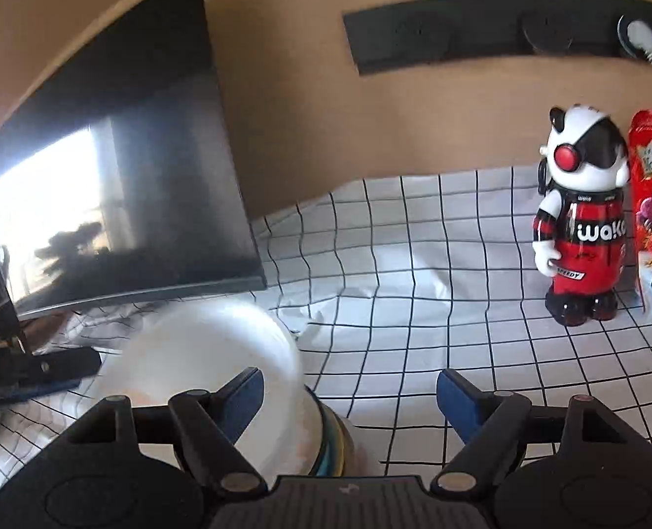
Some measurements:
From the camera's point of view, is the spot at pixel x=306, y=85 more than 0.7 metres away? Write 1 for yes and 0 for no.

0

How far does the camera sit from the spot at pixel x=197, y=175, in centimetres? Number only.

41.6

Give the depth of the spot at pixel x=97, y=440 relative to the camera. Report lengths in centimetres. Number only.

6.5

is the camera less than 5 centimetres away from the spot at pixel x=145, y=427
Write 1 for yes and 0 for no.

0

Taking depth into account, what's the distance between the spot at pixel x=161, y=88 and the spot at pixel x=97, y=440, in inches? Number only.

17.5

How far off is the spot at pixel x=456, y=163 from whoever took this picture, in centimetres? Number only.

43.6

